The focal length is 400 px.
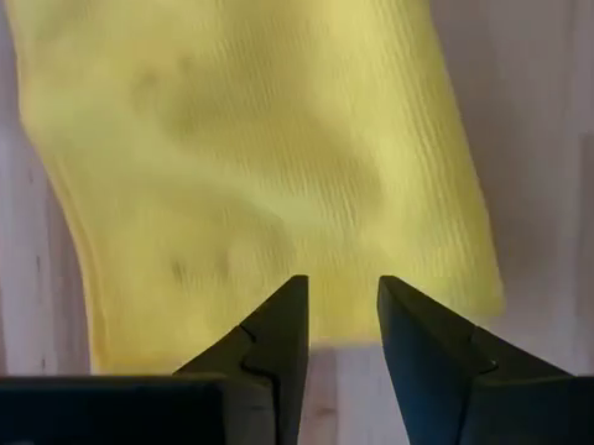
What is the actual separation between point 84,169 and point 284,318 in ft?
0.379

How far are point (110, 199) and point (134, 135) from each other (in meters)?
0.026

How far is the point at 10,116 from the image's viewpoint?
0.550 ft

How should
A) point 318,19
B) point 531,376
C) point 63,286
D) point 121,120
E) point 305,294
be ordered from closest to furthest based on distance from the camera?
point 531,376 → point 305,294 → point 318,19 → point 121,120 → point 63,286

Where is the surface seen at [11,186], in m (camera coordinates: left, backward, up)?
(0.119, -0.171, 0.015)

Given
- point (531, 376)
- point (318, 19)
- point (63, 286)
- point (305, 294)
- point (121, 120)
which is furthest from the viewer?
point (63, 286)

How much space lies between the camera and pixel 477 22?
4.99 inches

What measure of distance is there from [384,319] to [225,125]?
85mm

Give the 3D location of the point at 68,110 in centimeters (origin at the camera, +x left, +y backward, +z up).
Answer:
(8.5, -15.2, 4.2)

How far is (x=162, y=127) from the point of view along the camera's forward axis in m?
0.146

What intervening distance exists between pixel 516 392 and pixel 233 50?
12.9cm

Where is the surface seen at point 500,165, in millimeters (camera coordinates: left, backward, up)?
(-67, -129, 19)

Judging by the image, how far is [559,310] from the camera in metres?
0.129

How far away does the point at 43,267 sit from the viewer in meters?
0.171

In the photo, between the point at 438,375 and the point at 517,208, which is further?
the point at 517,208

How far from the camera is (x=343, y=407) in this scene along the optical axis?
14.9cm

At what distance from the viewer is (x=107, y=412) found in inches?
1.39

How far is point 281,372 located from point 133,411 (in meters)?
0.029

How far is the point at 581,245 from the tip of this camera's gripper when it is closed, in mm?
81

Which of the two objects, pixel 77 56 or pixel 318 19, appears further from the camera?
pixel 77 56

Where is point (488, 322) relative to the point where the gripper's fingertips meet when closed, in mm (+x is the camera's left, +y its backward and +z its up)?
(-51, -26, -14)

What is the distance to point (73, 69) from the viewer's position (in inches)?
5.97

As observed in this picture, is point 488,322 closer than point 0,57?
Yes

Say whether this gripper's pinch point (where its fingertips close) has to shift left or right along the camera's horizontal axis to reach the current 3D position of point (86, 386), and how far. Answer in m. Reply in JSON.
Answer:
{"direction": "left", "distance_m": 0.033}

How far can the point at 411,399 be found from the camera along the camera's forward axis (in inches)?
3.16

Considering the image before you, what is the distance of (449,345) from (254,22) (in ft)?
0.387

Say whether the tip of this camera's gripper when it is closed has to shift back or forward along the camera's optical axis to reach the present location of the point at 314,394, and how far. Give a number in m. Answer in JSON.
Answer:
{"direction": "forward", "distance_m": 0.042}
